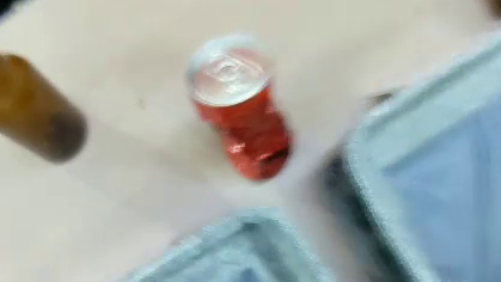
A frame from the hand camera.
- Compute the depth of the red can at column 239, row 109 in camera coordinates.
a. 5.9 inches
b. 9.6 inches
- b
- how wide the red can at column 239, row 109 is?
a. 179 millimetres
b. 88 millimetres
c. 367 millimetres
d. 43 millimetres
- d
